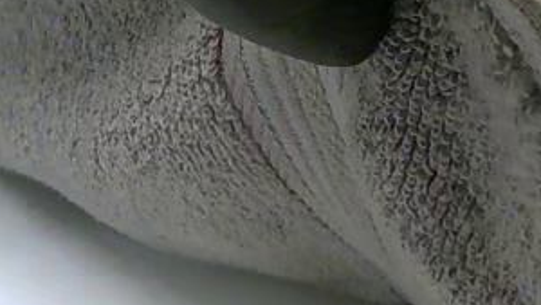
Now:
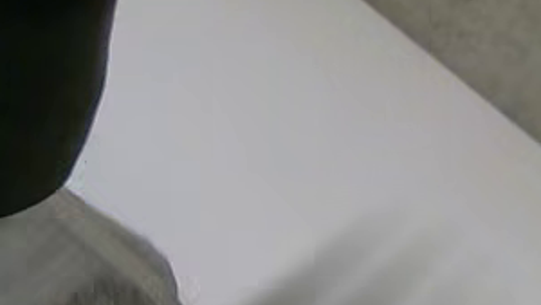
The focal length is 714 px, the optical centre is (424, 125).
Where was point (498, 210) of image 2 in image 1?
out of view
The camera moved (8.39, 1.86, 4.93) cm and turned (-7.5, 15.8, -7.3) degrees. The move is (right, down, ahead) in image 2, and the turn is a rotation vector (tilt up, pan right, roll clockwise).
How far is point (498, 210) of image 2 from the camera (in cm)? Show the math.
Same point in image 1: out of view, so can't triangulate
Depth by eye: about 50.7 cm
